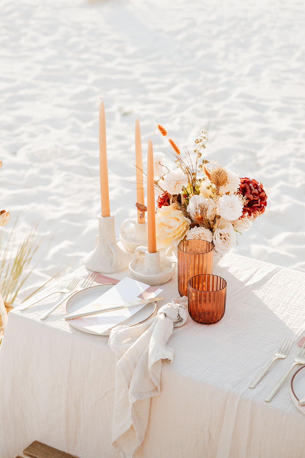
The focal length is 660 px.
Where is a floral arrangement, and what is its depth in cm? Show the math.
Position in the image: (202, 200)
Edges: (154, 174), (251, 225)
Span in the image = sqrt((251 - 154)^2 + (225 - 174)^2) = 110 px
Physical span ≈ 25.8 cm
Distance = focal length * physical span / span in the image = 660 * 25.8 / 110 = 154.8 cm
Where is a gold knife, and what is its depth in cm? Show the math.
Position in the image: (112, 308)
Edges: (64, 318), (163, 297)
Span in the image = sqrt((163 - 64)^2 + (318 - 297)^2) = 101 px
Physical span ≈ 22.1 cm
Distance = focal length * physical span / span in the image = 660 * 22.1 / 101 = 144.4 cm
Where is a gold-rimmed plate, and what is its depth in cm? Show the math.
Position in the image: (93, 296)
Edges: (67, 302), (153, 315)
Span in the image = sqrt((153 - 67)^2 + (315 - 302)^2) = 87 px
Physical span ≈ 19.8 cm
Distance = focal length * physical span / span in the image = 660 * 19.8 / 87 = 150.2 cm
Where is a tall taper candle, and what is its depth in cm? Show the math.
Position in the image: (103, 163)
Edges: (101, 100), (105, 215)
Span in the image = sqrt((105 - 101)^2 + (215 - 100)^2) = 115 px
Physical span ≈ 27.7 cm
Distance = focal length * physical span / span in the image = 660 * 27.7 / 115 = 159.0 cm
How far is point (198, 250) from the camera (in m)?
1.535
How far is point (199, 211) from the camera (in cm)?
155.2
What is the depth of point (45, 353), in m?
1.446
